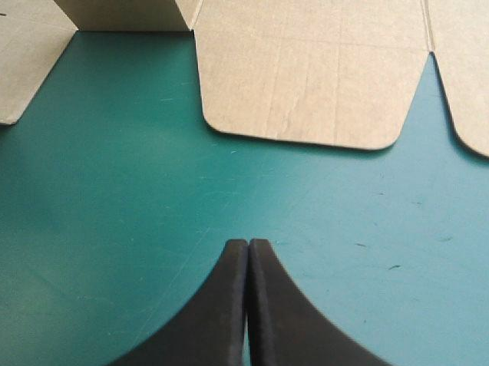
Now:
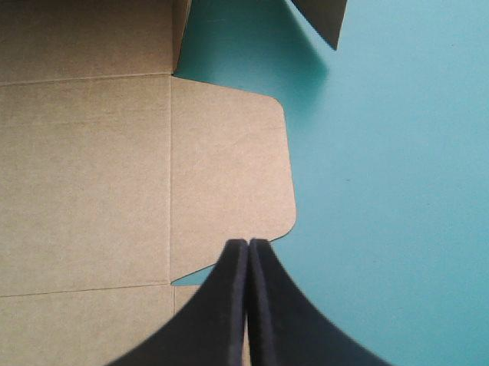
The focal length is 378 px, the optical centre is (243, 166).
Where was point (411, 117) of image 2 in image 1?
out of view
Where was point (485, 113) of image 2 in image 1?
out of view
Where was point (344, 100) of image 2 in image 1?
out of view
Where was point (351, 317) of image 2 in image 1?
out of view
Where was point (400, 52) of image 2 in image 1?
out of view
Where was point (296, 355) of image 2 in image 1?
on the gripper
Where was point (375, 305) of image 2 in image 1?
out of view
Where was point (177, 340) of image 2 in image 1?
on the gripper
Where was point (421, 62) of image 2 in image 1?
out of view
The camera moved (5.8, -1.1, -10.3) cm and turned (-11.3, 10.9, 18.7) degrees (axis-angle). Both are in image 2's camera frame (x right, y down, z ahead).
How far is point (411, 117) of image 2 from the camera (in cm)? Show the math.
In image 1: out of view, so can't triangulate
Depth by eye: about 31.5 cm
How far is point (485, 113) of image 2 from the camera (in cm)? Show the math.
In image 1: out of view, so can't triangulate
Depth by eye: about 31.4 cm
